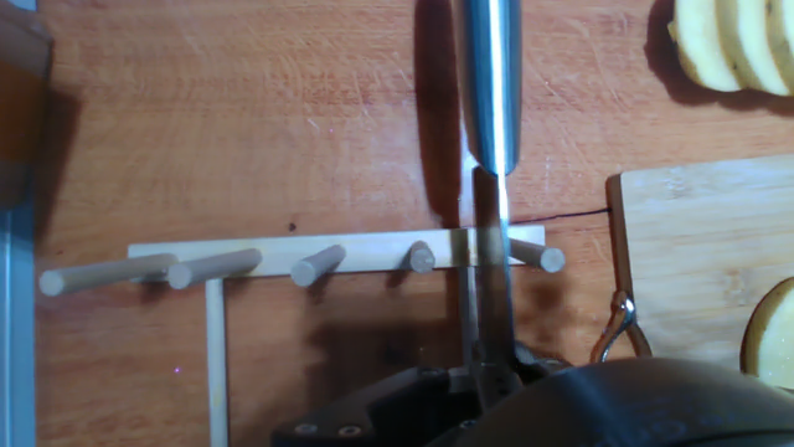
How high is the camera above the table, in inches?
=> Roughly 11.9 in
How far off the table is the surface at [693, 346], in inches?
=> Roughly 0.7 in
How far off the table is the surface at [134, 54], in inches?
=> Roughly 0.0 in
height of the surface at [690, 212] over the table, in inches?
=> Roughly 0.7 in
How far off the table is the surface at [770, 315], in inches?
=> Roughly 1.0 in
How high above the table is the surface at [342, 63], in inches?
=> Roughly 0.0 in
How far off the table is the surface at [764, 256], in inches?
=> Roughly 0.7 in
